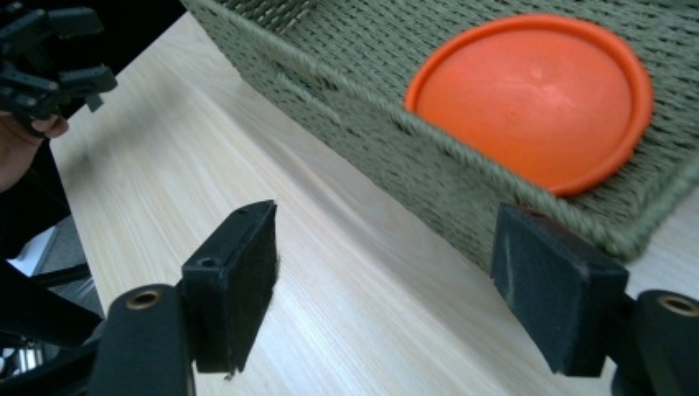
sensor-to-disc at <533, 99> distance - 24.1 centimeters
sensor-to-spot at <487, 131> distance - 24.3 centimeters
sensor-to-spot at <398, 291> distance - 23.6 centimeters
